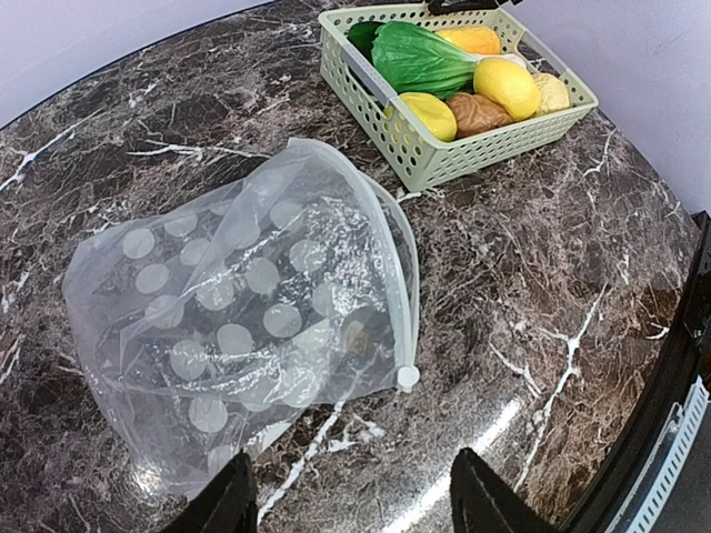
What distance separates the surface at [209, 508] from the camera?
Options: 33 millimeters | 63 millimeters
63 millimeters
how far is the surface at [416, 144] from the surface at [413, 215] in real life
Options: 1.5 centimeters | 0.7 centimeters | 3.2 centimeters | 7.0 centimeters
7.0 centimeters
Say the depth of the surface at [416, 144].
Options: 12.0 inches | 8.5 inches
12.0 inches
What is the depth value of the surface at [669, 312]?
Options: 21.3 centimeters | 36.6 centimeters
36.6 centimeters
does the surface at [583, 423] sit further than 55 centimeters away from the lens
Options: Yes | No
No
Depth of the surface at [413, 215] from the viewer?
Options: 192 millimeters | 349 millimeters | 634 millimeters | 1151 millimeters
349 millimeters
